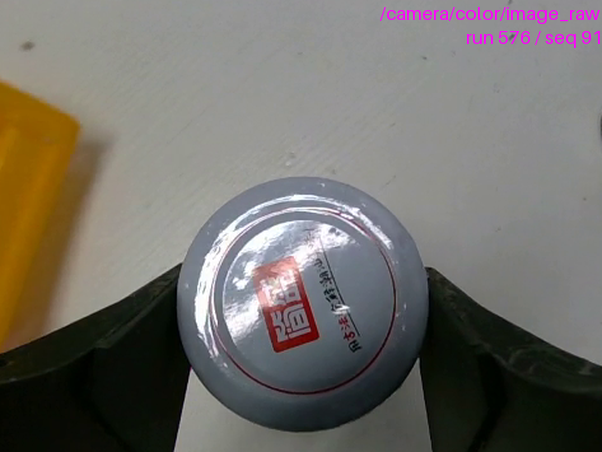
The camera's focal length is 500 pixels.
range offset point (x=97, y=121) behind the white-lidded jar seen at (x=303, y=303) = 0.151 metres.
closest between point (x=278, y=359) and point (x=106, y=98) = Point (x=278, y=359).
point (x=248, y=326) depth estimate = 0.118 metres.
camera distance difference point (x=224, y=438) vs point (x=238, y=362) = 0.124 metres.
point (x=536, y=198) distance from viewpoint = 0.256 metres.
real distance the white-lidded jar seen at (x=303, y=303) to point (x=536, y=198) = 0.188 metres.
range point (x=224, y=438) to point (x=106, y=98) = 0.185 metres.
